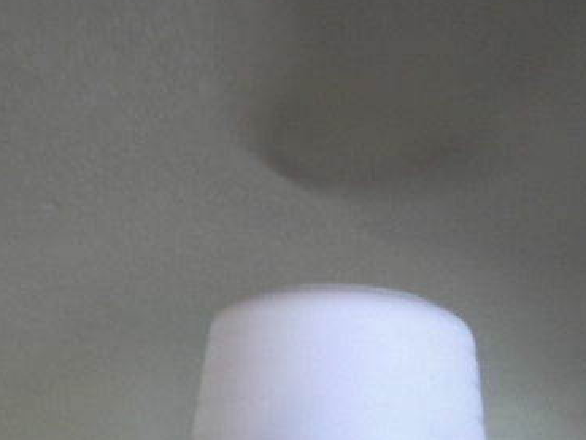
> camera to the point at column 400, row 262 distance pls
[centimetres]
About 21 centimetres
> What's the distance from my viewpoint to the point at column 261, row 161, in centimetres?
About 15 centimetres
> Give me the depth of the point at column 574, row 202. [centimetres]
About 17 centimetres
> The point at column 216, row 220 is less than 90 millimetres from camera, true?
No
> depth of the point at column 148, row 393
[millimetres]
About 364 millimetres
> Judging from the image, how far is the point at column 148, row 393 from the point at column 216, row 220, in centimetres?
About 21 centimetres
